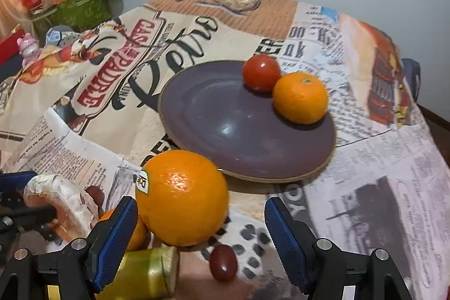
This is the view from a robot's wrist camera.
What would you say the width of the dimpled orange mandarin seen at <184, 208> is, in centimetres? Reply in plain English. The dimpled orange mandarin seen at <184, 208> is approximately 5.2 cm in width.
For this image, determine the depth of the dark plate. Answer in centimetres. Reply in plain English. The z-distance from the camera to the dark plate is 23.2 cm.
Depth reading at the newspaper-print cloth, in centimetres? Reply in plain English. The newspaper-print cloth sits 16.2 cm from the camera.
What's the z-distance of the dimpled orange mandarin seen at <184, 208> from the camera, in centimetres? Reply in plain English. The estimated depth of the dimpled orange mandarin seen at <184, 208> from the camera is 12.0 cm.
